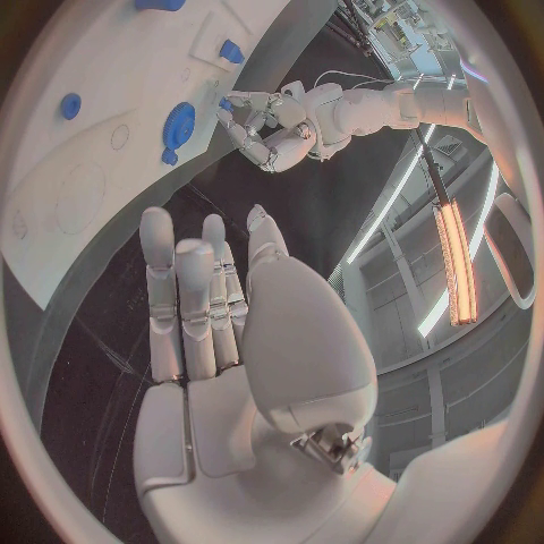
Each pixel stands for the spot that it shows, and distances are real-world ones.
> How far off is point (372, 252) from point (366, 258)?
Roughly 16.0 cm
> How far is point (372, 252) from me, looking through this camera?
Roughly 260.1 cm
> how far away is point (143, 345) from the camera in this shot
Roughly 52.1 cm
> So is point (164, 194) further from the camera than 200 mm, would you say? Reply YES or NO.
YES
